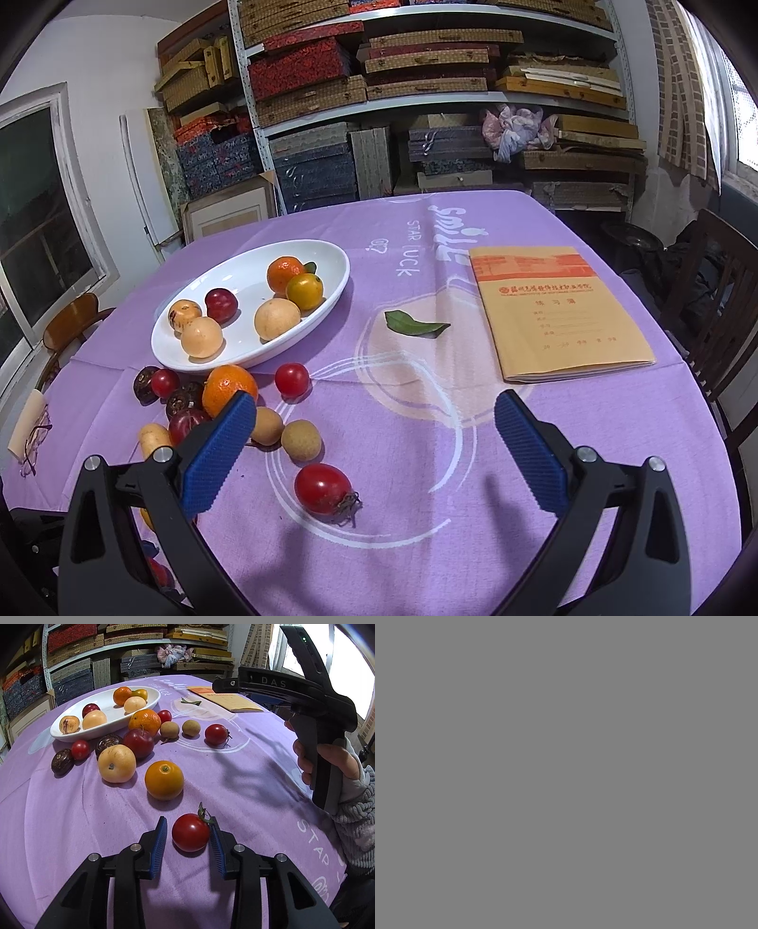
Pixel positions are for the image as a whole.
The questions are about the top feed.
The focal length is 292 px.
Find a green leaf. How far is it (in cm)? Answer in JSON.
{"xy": [415, 325], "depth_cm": 26.1}
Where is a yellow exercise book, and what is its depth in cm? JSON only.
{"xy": [559, 313], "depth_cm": 23.3}
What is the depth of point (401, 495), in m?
0.144
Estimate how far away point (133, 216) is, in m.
1.081
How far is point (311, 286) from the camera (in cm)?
28.5
